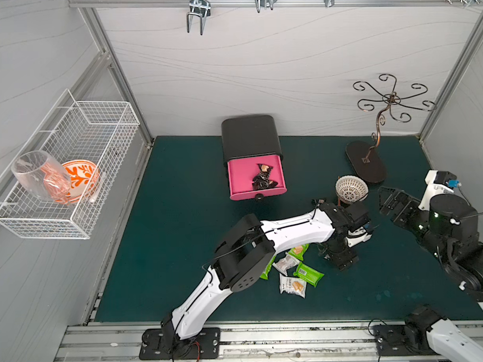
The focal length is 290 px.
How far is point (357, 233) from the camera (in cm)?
78.7
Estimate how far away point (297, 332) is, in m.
0.775
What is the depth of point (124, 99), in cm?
108.1
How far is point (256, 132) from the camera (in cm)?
105.0
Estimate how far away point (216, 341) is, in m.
0.750
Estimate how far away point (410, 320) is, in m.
0.685
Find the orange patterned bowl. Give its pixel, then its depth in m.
(84, 175), 0.687 m
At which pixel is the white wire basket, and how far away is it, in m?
(75, 156), 0.755 m
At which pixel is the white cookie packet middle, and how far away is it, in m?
(288, 262), 0.875 m
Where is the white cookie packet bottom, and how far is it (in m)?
(292, 285), 0.827 m
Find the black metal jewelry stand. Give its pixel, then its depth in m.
(371, 170), 1.110 m
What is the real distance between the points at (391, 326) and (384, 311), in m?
0.041
